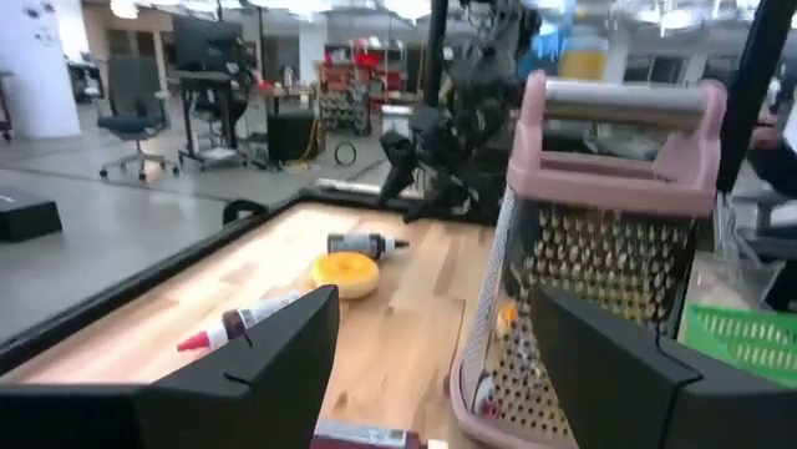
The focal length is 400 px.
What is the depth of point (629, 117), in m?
0.243
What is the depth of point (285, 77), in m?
5.025
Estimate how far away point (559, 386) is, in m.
0.092
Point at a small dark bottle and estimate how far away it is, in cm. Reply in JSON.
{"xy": [375, 245], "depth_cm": 57.7}
